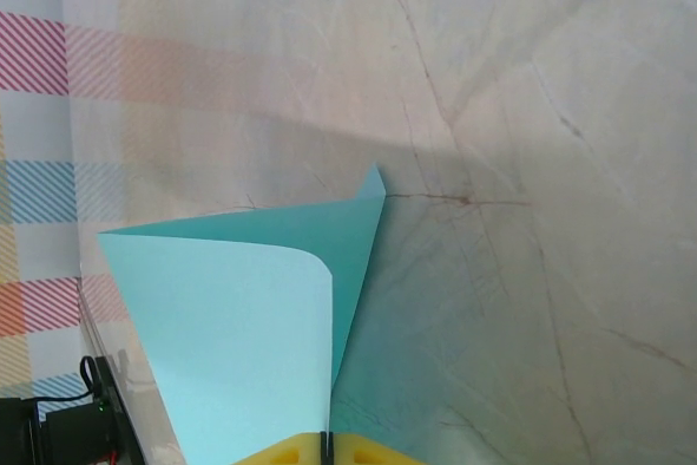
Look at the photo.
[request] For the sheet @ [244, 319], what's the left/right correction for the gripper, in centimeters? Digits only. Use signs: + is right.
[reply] -2.1
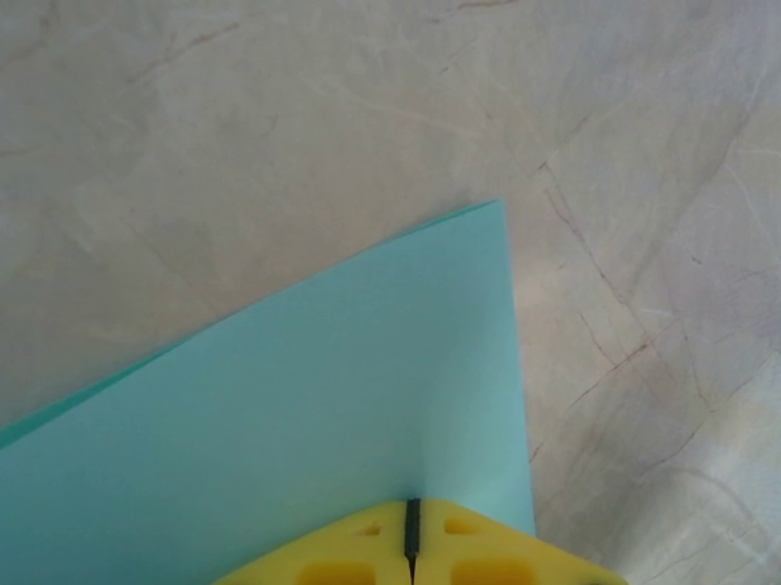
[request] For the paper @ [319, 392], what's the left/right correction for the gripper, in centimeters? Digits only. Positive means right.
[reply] -1.3
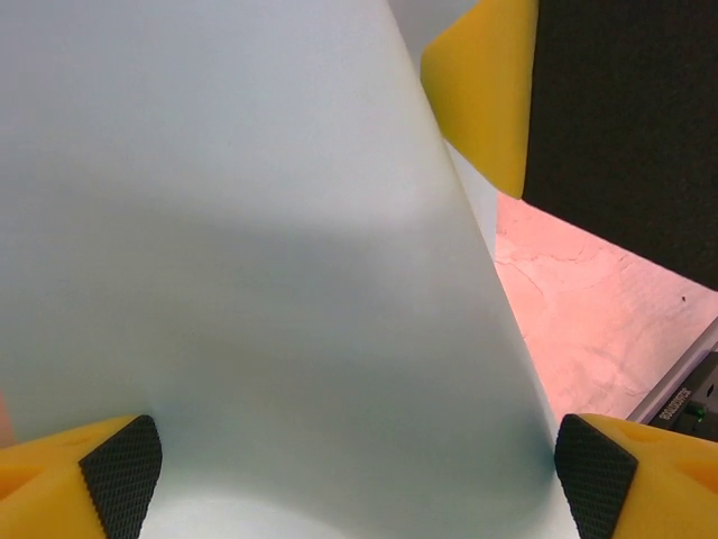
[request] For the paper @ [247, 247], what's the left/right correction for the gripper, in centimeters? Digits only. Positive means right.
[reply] -2.3
